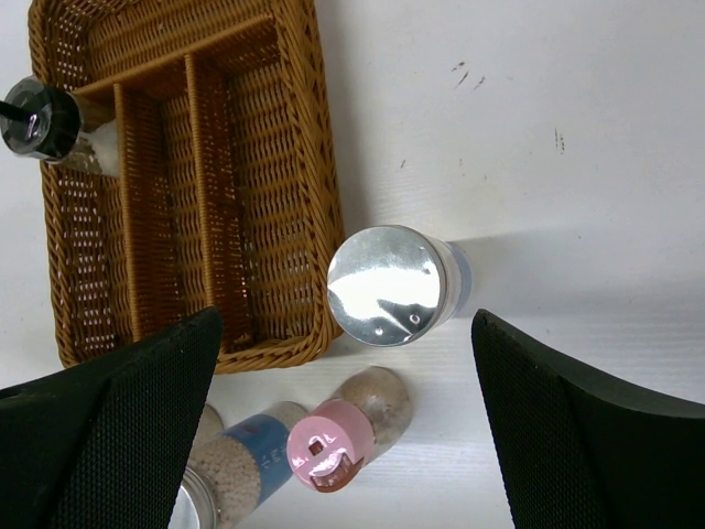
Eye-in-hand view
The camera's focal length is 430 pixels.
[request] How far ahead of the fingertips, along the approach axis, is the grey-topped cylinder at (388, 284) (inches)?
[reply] approximately 1.5 inches
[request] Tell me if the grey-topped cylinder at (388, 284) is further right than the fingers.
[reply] yes
